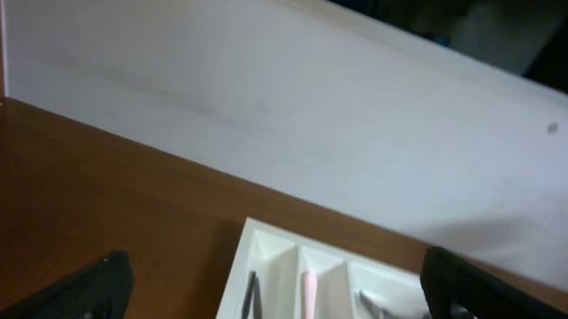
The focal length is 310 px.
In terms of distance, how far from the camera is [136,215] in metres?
0.485

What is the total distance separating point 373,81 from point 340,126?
0.346ft

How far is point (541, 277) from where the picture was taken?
742mm

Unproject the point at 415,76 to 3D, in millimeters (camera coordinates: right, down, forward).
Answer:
(241, -151, 561)

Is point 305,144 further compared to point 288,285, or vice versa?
point 305,144

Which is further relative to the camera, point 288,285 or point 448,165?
point 448,165

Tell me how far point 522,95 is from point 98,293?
704 millimetres

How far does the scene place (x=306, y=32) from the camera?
54.1cm

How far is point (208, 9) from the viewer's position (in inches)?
21.09

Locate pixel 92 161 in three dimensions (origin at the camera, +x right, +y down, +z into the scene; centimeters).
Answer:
(-35.3, 0.4, 55.8)

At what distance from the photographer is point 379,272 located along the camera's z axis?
499mm

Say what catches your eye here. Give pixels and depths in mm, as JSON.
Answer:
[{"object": "white wall", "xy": [260, 99], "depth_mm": 601}]

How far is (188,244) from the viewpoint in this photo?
0.472m

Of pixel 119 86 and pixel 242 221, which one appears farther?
pixel 119 86

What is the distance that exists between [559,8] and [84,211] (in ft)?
3.090

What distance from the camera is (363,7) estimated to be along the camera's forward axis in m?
0.586

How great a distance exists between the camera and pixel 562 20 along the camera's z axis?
2.018 ft

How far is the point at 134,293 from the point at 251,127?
0.361m
